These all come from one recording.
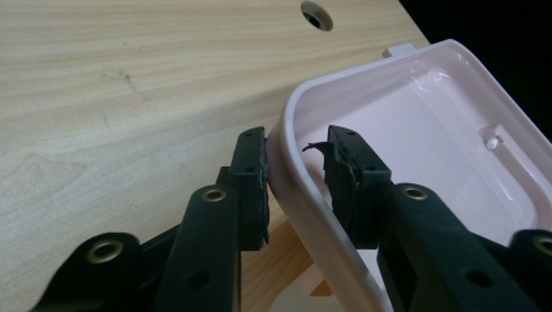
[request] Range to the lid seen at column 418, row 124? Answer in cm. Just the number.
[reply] 22.7
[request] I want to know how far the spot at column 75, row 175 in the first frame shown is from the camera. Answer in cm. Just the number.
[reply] 16.1
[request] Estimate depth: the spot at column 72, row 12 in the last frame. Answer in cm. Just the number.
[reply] 20.0
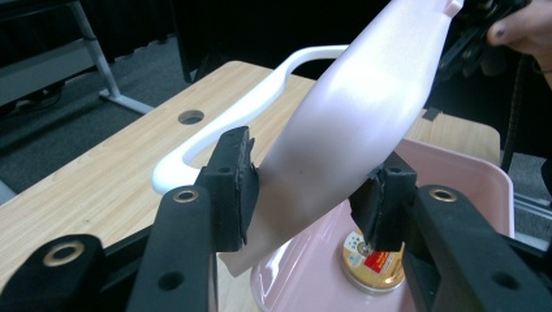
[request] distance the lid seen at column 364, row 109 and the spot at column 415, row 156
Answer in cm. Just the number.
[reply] 25.5
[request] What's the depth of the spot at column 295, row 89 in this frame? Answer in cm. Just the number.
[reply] 61.6
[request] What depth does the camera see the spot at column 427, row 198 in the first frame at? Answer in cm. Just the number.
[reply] 7.3
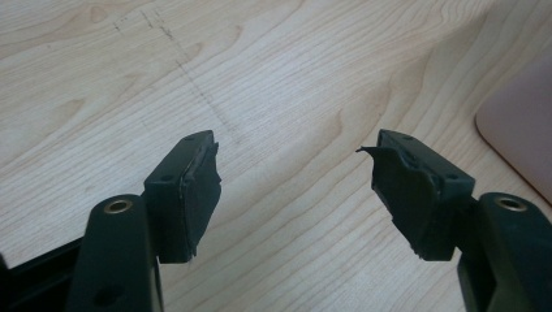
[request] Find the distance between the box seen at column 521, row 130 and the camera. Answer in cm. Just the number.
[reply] 17.9
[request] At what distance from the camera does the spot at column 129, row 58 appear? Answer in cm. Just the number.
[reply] 18.4
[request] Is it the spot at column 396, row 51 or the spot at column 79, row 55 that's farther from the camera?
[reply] spot at column 396, row 51
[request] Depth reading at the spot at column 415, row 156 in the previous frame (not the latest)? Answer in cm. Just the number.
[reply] 30.6
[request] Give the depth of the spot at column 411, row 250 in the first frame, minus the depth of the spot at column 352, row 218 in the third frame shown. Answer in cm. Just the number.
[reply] -10.4
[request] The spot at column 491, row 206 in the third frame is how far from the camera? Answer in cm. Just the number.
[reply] 6.6
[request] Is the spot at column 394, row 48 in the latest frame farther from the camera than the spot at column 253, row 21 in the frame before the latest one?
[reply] no
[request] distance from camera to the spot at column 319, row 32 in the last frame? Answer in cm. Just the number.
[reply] 21.6
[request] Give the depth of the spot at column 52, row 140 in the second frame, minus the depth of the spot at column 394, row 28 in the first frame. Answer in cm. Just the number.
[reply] 109.3
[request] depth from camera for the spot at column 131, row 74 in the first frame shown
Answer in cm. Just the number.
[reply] 20.2
